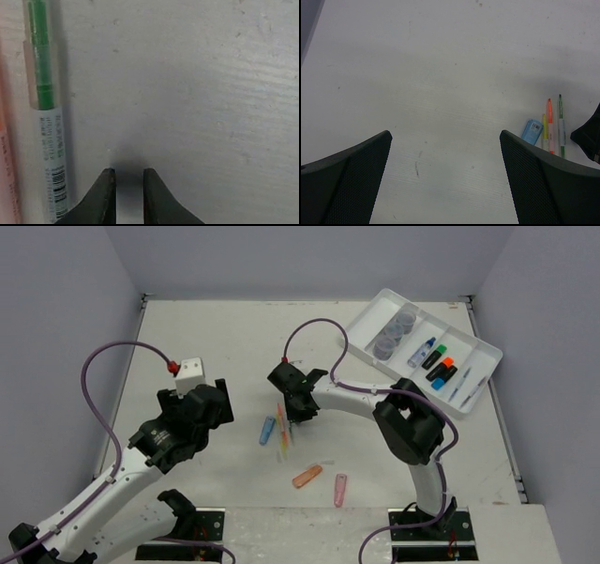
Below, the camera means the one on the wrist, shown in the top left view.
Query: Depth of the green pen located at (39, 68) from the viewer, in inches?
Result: 5.1 in
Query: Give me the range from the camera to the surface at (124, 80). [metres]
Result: 0.134 m
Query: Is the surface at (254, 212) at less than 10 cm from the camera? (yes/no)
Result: no
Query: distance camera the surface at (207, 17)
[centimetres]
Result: 12.6 cm
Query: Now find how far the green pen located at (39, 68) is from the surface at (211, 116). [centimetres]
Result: 5.7 cm
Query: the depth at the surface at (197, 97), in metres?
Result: 0.137 m
